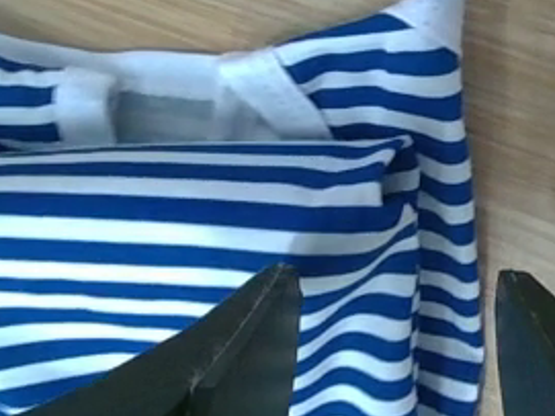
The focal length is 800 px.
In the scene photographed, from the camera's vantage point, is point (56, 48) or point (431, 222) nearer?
point (431, 222)

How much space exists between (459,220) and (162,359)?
0.276ft

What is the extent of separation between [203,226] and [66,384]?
2.23 inches

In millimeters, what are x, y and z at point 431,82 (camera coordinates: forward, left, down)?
(149, -29, -24)

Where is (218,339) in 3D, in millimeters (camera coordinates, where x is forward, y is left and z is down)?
(107, 7, 17)

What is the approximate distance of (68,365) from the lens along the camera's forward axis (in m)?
0.18

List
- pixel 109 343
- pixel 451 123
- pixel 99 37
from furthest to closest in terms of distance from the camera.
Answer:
pixel 99 37, pixel 109 343, pixel 451 123

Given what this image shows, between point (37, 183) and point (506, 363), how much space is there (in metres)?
0.10

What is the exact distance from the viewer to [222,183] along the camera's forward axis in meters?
0.16

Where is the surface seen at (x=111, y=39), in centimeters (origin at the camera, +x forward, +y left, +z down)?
(20.5, 4.0, -4.1)

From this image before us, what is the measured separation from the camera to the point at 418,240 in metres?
0.17

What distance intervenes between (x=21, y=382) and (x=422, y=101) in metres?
0.11

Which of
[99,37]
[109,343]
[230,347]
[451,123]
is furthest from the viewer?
[99,37]

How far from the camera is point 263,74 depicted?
0.536ft

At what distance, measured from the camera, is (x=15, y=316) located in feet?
0.59

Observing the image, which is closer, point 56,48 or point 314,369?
point 314,369

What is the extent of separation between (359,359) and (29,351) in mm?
72

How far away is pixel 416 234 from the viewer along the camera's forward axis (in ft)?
0.54

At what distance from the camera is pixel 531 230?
165 millimetres

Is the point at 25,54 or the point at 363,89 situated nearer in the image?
the point at 363,89

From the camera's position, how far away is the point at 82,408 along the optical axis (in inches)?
3.33

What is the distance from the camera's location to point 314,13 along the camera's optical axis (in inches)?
6.81

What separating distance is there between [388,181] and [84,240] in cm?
6.2
